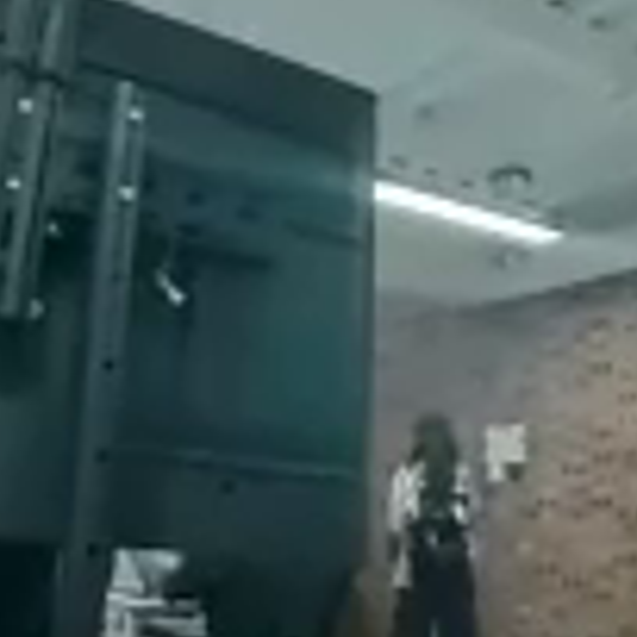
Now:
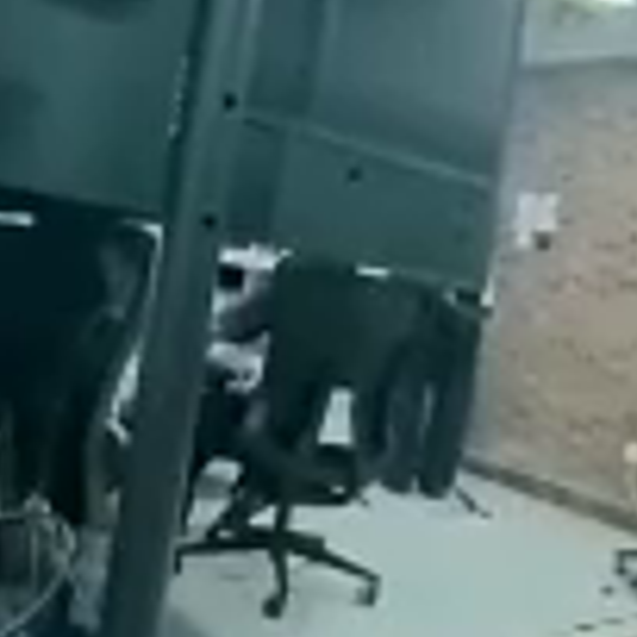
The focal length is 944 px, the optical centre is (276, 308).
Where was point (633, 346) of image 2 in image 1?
[615, 562]
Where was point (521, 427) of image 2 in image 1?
out of view
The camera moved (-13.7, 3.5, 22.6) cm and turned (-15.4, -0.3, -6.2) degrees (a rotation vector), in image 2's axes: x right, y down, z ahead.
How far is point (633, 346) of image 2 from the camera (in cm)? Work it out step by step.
Match in image 1: (615, 562)
Lens distortion: too large to triangulate
Estimated depth ~ 480.8 cm
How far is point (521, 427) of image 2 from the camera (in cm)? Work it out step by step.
Match in image 1: out of view, so can't triangulate
Estimated depth ~ 535.5 cm
